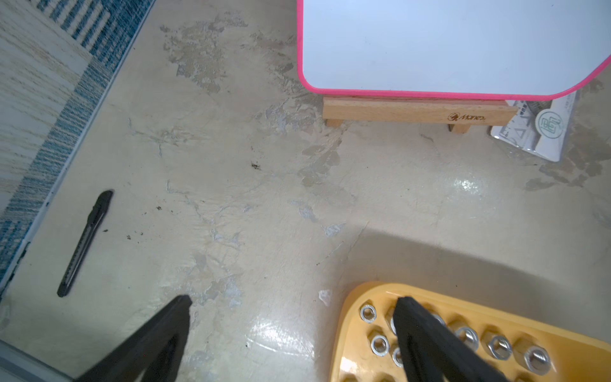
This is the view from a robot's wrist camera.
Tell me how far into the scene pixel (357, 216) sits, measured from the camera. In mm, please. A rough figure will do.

258

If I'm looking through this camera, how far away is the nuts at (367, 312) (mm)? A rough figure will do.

235

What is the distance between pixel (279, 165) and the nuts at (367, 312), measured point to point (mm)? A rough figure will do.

189

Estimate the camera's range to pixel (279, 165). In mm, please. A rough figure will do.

276

